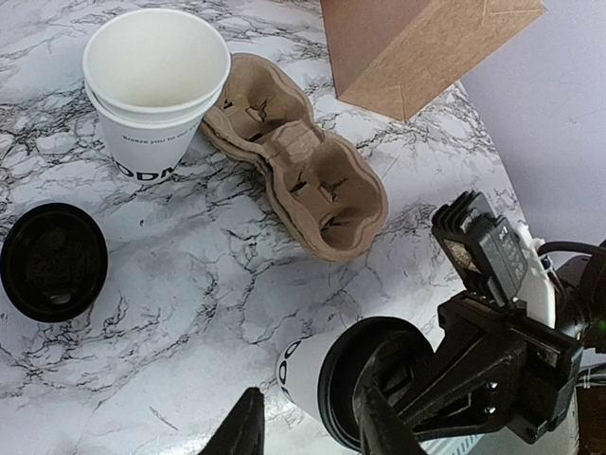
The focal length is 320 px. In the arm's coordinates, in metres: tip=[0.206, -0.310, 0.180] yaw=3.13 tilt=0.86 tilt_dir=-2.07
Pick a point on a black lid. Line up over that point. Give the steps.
Black lid: pixel (53, 260)
Spot straight below the gripper: (211, 357)
Gap right in the image ≈ -0.135 m
Gap up in the image ≈ 0.064 m
Image right, in the arm's axes = (cos(yaw), sin(yaw)) = (cos(3.13), sin(3.13)) = (-1.000, 0.012)
Image up, in the arm's axes = (-sin(yaw), cos(yaw)) = (-0.012, -1.000)
Move = gap right × image right + gap up × image up = -0.135 × (-1.000, 0.012) + 0.064 × (-0.012, -1.000) = (0.134, -0.066) m
New position = tip + move = (0.206, -0.310) + (0.134, -0.066) = (0.340, -0.376) m
Distance to move = √(0.134² + (-0.066)²) = 0.149 m
Lined up to begin with (within 0.02 m)? 0.149 ≥ 0.02, so no
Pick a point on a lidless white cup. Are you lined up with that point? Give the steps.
Lidless white cup: pixel (156, 62)
Spot straight below the gripper: (211, 357)
Gap right in the image ≈ -0.074 m
Gap up in the image ≈ 0.185 m
Image right, in the arm's axes = (cos(yaw), sin(yaw)) = (cos(3.13), sin(3.13)) = (-1.000, 0.012)
Image up, in the arm's axes = (-sin(yaw), cos(yaw)) = (-0.012, -1.000)
Move = gap right × image right + gap up × image up = -0.074 × (-1.000, 0.012) + 0.185 × (-0.012, -1.000) = (0.072, -0.186) m
New position = tip + move = (0.206, -0.310) + (0.072, -0.186) = (0.278, -0.496) m
Distance to move = √(0.072² + (-0.186)²) = 0.199 m
Lined up (within 0.02 m)? 0.199 ≥ 0.02, so no
